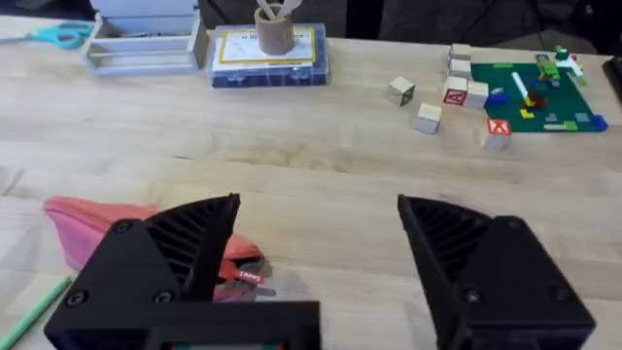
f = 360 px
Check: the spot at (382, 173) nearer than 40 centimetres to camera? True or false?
False
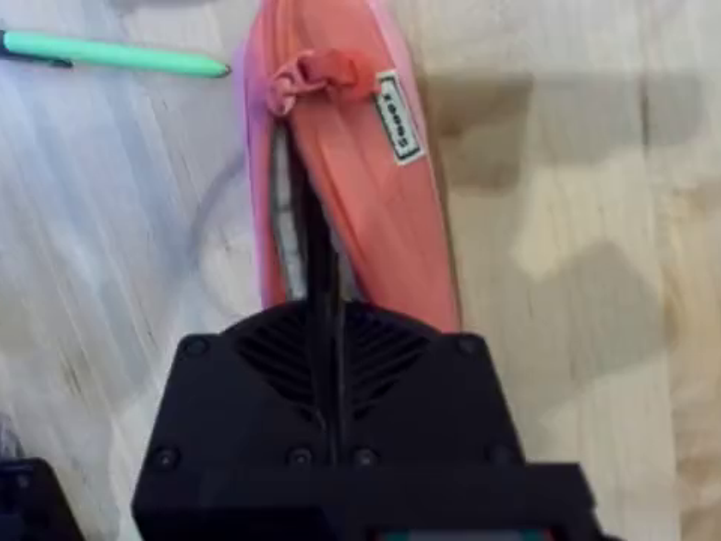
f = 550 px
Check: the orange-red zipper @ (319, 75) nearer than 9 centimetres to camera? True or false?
False
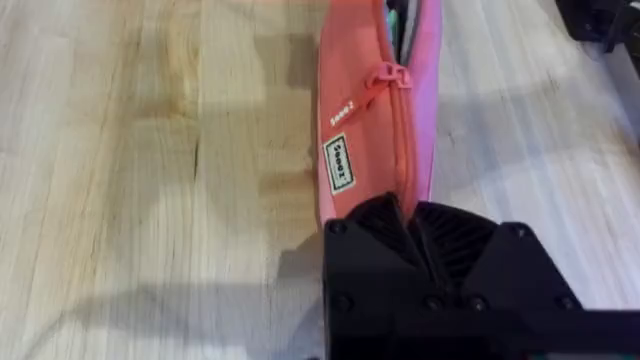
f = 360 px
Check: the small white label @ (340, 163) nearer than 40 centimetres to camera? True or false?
True
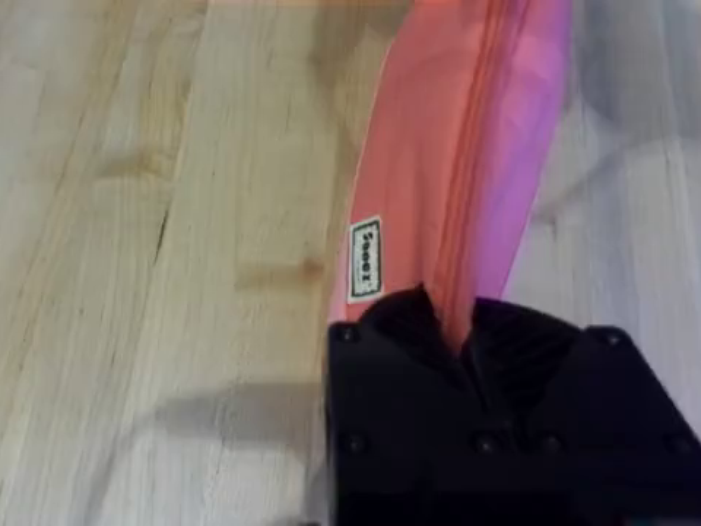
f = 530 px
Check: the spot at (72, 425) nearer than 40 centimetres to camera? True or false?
True
